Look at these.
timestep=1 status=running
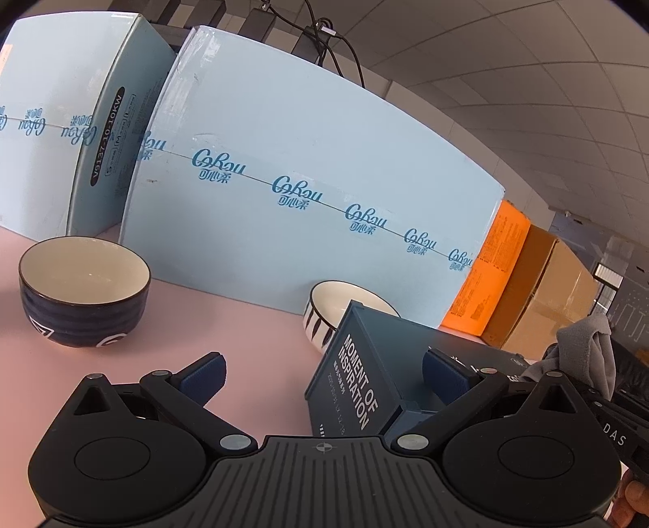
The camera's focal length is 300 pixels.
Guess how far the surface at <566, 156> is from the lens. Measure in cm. 274.8 centimetres
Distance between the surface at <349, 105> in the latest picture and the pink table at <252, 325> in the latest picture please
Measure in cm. 26.5 centimetres
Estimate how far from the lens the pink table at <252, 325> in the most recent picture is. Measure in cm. 32.2 centimetres
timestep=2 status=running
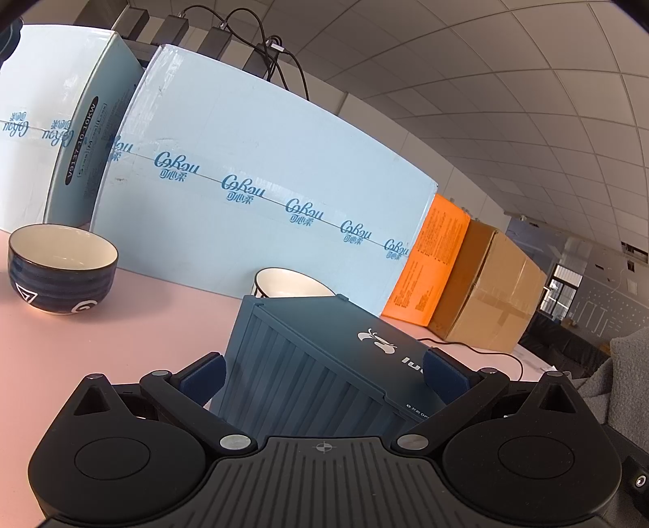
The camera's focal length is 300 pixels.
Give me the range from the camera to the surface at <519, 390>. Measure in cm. 8.4 centimetres
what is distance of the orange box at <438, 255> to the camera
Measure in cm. 66.2 centimetres
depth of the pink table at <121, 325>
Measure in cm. 23.1 centimetres
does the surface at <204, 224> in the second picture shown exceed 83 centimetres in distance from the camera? No
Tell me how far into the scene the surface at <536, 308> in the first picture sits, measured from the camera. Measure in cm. 54.9 centimetres
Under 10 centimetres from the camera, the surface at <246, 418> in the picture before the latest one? No
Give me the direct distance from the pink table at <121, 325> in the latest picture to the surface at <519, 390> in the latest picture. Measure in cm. 29.2 centimetres
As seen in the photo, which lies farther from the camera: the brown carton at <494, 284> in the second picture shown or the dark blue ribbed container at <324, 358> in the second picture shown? The brown carton
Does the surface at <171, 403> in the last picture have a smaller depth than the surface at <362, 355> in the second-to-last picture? Yes
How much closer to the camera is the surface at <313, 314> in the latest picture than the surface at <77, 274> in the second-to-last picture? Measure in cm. 4.1 centimetres
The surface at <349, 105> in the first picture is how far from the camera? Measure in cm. 29.4 centimetres
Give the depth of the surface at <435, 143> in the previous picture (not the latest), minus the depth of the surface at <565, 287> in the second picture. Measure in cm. -419.8 centimetres
